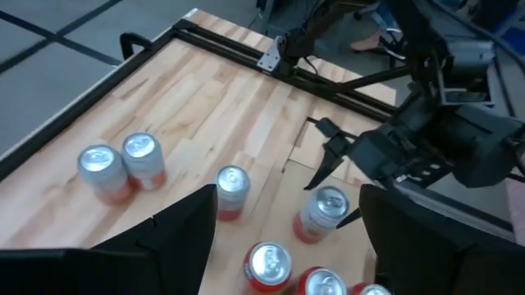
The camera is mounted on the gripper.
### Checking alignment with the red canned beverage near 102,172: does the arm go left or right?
left

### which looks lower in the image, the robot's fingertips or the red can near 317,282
the red can near 317,282

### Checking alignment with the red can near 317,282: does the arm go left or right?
right

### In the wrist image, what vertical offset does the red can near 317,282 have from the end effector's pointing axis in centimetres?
21.7 down

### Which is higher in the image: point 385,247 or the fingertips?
the fingertips

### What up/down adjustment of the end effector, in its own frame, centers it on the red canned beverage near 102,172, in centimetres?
11.8 down

